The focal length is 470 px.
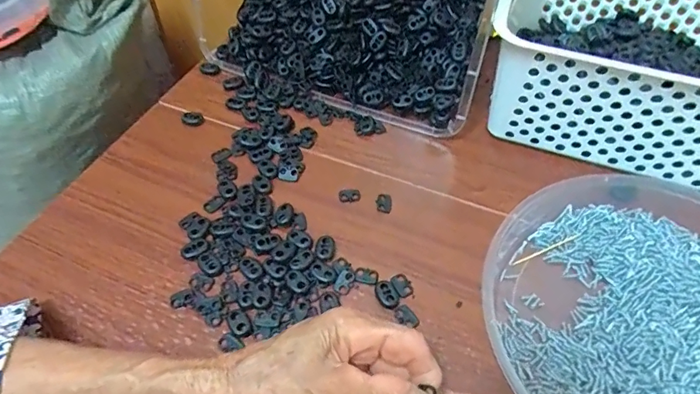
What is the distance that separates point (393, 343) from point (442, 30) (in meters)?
0.348

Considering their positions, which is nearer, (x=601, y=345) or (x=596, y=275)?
(x=601, y=345)

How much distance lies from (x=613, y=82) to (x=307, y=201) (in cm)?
26.5

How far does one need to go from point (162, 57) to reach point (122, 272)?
0.806 m

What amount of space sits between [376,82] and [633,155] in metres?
0.251

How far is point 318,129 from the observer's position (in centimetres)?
47.9

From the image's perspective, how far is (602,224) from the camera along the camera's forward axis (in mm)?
383

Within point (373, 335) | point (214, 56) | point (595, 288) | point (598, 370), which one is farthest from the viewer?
point (214, 56)

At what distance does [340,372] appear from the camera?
0.826 ft

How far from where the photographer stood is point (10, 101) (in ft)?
1.956

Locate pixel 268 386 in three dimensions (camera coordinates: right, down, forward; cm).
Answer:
(-4.3, 9.9, 24.5)

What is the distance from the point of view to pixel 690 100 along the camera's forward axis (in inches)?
13.95

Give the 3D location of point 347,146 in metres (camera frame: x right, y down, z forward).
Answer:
(-0.002, -0.049, 0.457)

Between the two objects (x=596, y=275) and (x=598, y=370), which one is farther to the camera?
(x=596, y=275)

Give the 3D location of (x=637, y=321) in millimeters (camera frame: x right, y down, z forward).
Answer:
(202, 87, 327)

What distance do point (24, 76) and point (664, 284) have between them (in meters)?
0.719

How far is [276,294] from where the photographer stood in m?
0.348

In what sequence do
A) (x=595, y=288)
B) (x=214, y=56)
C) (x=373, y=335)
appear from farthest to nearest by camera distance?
(x=214, y=56), (x=595, y=288), (x=373, y=335)

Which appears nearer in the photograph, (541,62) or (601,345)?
(601,345)

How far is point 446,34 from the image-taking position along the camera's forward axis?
1.607ft

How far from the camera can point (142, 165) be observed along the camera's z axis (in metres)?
0.445

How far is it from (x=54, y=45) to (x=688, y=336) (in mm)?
801

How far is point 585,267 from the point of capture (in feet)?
1.197
